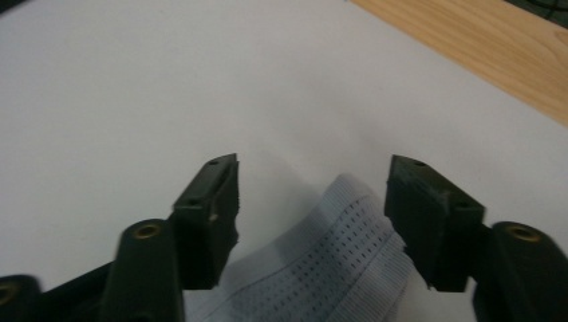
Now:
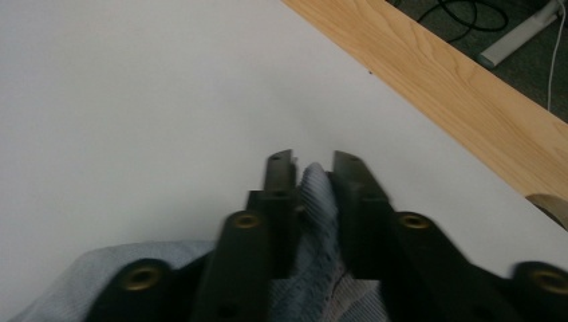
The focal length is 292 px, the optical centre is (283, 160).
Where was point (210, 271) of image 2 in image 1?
on the gripper
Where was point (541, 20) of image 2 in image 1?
out of view
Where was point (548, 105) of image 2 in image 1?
out of view
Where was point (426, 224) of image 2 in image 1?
on the gripper
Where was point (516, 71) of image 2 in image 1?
out of view
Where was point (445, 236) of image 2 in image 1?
on the gripper
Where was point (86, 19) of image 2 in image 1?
[219, 129]
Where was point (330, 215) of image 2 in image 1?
moved
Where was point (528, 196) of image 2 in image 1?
out of view
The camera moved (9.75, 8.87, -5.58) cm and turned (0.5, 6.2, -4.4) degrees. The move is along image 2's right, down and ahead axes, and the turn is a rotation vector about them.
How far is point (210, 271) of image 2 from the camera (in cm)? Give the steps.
In image 1: it moves with the camera, so can't triangulate
Depth by eye ~ 5.6 cm
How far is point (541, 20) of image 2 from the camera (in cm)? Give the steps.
In image 1: out of view, so can't triangulate
Depth by eye ~ 116.8 cm
